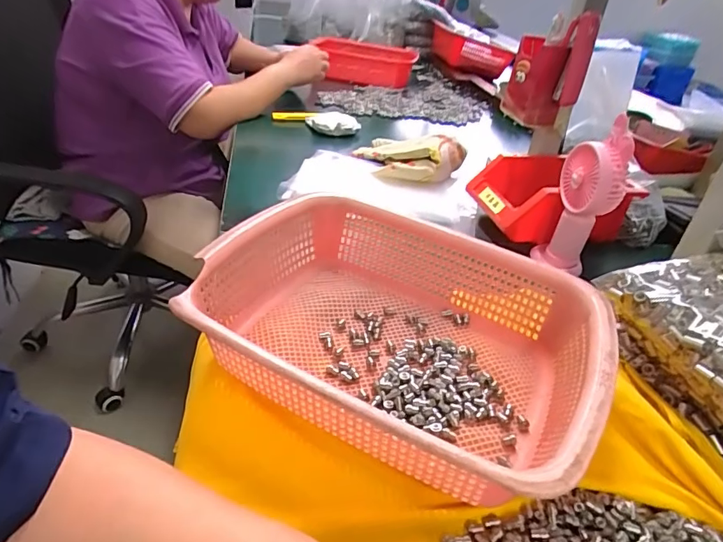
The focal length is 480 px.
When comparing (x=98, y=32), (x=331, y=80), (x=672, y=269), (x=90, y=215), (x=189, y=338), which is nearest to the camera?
(x=672, y=269)

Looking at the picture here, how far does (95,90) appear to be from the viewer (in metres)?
0.892

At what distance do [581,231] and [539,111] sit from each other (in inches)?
7.16

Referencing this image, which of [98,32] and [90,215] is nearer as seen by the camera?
[98,32]

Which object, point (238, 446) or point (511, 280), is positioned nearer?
point (238, 446)

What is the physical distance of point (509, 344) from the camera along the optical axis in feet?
1.391

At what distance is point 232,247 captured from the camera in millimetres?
384

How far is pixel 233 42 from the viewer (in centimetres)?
115.6

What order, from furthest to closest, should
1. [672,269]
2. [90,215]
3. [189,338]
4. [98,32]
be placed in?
[189,338] > [90,215] > [98,32] > [672,269]

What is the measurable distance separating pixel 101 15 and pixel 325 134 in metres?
0.418

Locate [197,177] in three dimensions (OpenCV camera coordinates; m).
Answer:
(-0.375, -0.213, 1.090)

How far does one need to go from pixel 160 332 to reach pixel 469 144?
105.0 cm

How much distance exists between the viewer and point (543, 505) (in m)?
0.309

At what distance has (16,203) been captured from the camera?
107.7 centimetres

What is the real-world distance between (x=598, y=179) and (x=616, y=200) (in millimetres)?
31

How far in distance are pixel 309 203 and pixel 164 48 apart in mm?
568

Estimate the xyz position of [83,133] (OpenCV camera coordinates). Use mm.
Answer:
(-567, -280, 973)

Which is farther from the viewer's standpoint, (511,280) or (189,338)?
(189,338)

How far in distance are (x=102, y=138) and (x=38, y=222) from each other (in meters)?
0.261

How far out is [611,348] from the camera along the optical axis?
0.325m

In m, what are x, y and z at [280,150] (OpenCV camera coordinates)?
(-0.170, -0.254, 1.006)

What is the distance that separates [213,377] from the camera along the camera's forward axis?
0.366 m

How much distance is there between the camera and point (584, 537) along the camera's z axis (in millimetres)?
289
